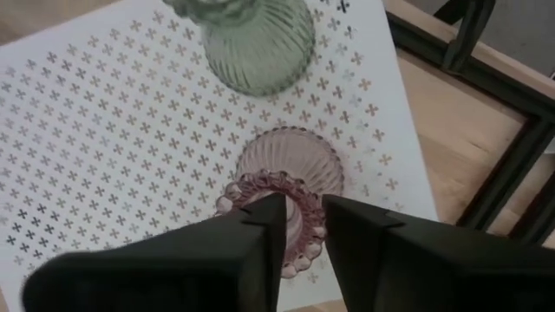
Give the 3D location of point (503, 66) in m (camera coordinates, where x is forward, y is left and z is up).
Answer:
(0.291, -0.234, 0.095)

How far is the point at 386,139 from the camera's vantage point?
0.172 meters

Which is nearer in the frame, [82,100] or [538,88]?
[82,100]

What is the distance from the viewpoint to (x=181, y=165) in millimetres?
188

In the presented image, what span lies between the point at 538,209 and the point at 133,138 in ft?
1.316

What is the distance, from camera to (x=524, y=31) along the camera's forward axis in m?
1.024

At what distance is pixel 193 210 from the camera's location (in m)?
0.191

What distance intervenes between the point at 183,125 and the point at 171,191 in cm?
4.6

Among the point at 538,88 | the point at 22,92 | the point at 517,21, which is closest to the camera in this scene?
the point at 22,92

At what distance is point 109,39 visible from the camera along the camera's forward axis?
0.602ft

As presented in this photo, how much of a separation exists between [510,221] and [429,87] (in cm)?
17.7

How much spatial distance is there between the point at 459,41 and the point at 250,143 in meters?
0.244

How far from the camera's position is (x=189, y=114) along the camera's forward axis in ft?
0.604

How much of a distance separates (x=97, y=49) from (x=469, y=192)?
1.242 feet

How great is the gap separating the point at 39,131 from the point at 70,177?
3.9 centimetres

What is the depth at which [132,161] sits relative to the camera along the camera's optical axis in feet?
0.629

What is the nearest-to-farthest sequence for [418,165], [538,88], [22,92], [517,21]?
[418,165] < [22,92] < [538,88] < [517,21]

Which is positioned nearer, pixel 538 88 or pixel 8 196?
pixel 8 196

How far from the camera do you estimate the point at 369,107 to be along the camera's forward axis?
0.561ft

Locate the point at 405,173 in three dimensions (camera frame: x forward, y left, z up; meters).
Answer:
(0.173, -0.078, -0.010)

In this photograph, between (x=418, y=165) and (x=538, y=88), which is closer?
(x=418, y=165)

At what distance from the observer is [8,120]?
7.76 inches

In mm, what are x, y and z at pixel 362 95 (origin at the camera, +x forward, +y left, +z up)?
(171, -51, 38)
